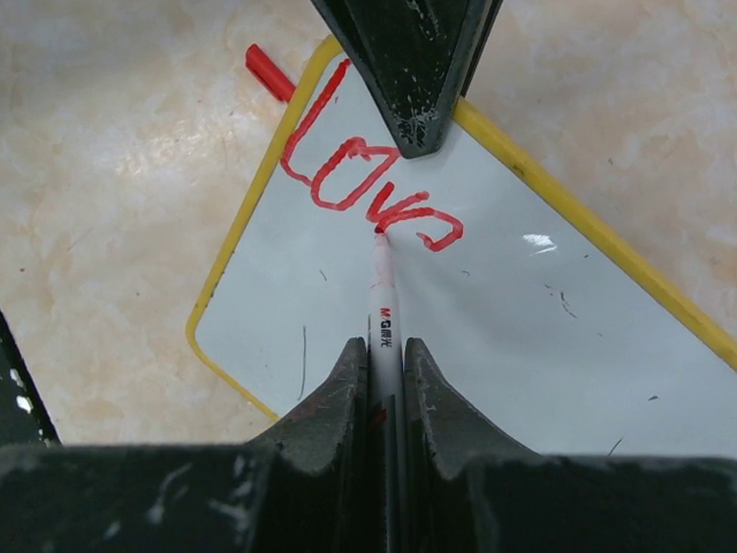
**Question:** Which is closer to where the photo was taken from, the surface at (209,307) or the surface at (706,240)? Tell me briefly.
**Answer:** Going with the surface at (209,307).

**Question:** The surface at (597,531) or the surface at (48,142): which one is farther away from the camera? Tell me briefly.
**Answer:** Probably the surface at (48,142).

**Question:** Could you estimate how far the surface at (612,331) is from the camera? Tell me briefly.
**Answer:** Somewhere near 15.9 centimetres.

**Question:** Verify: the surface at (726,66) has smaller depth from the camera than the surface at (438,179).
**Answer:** no

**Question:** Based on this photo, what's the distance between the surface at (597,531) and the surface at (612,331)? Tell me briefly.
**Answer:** Straight line: 14.7 centimetres.

